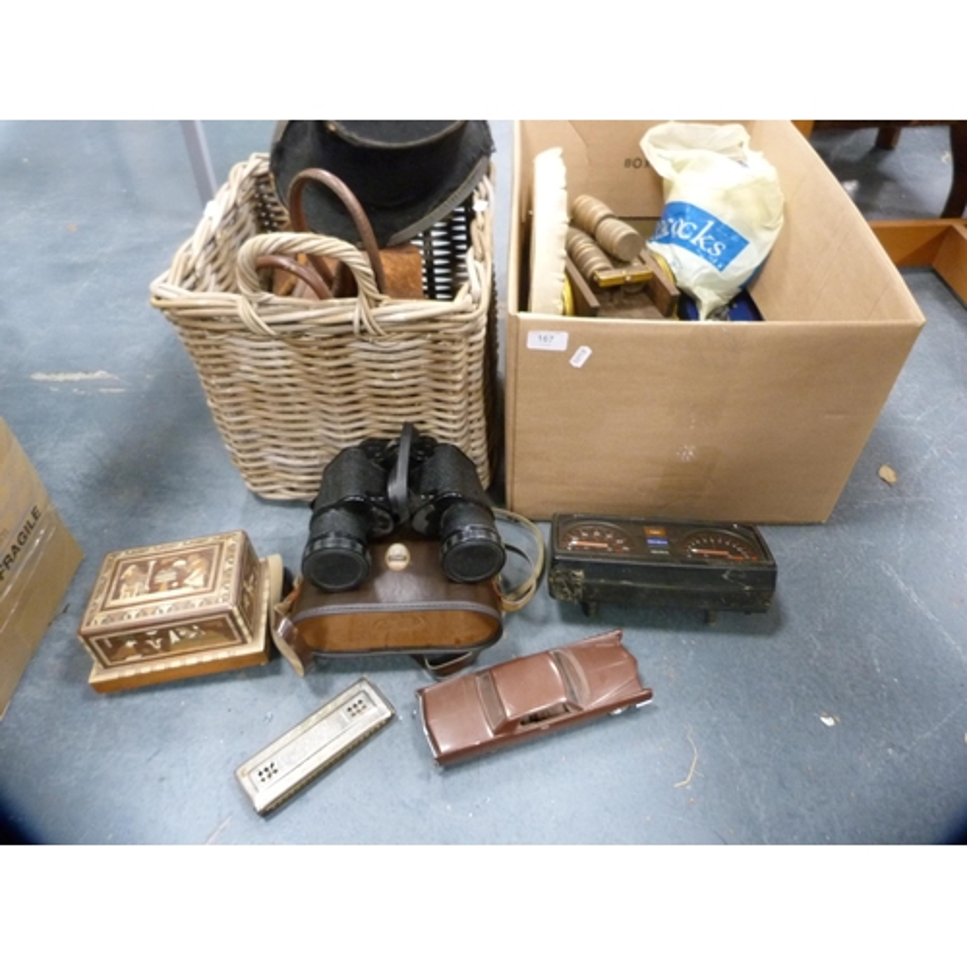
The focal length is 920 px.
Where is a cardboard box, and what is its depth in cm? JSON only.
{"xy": [704, 374], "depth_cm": 85.1}
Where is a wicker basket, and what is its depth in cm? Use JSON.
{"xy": [333, 345], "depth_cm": 83.6}
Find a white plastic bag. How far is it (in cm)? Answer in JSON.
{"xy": [712, 207], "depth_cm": 108.7}
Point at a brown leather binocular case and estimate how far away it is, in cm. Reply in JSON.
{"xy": [405, 610], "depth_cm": 81.8}
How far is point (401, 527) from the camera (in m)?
0.854
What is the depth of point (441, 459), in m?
0.851
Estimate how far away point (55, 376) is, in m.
1.183
